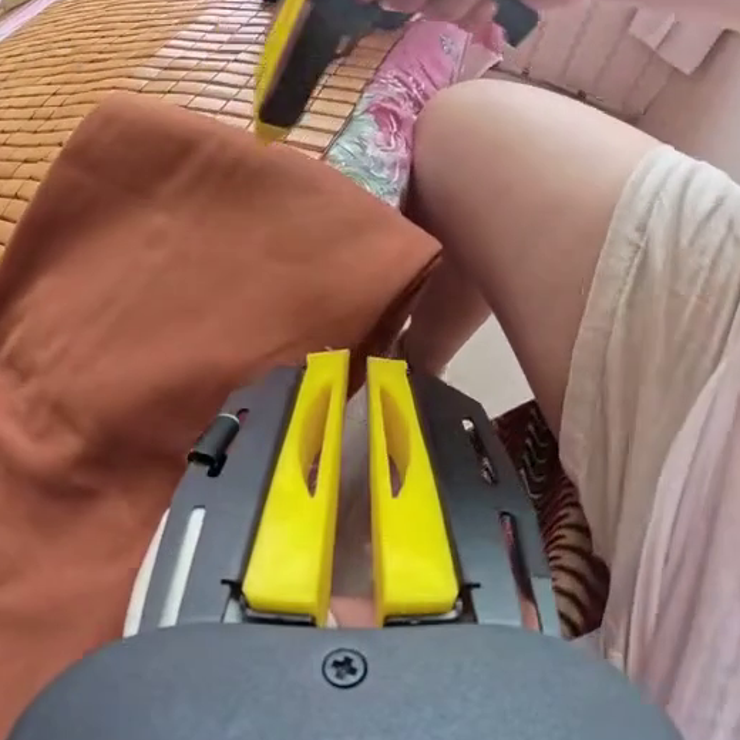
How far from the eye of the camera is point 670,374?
0.542ft

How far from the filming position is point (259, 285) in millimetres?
245

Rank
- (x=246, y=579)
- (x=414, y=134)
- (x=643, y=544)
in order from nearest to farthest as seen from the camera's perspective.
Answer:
(x=246, y=579), (x=643, y=544), (x=414, y=134)

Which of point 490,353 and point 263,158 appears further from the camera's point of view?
point 490,353

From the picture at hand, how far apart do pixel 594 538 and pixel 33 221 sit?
0.444 m

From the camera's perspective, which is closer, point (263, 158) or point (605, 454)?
point (605, 454)

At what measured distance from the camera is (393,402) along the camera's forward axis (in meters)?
0.104

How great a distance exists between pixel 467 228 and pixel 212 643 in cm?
31.6

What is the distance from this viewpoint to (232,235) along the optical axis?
256mm

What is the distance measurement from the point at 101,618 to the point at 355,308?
24.4 cm

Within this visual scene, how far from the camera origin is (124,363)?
0.222m

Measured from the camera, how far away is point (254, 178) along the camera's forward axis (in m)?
0.267

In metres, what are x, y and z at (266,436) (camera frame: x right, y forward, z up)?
(-0.023, 0.089, -0.015)

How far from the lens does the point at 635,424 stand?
7.09 inches

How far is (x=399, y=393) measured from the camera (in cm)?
10.7

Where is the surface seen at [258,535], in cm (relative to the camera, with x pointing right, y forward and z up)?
(-2.1, 7.0, -3.1)

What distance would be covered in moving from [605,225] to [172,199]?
0.291 m

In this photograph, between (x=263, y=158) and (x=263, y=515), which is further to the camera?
(x=263, y=158)

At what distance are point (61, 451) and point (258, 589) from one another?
0.221m

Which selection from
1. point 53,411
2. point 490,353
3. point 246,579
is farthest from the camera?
point 490,353

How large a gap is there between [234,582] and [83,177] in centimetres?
31.2

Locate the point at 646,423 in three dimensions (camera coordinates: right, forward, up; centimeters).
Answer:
(13.9, 17.4, -2.8)

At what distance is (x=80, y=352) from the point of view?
0.222 meters
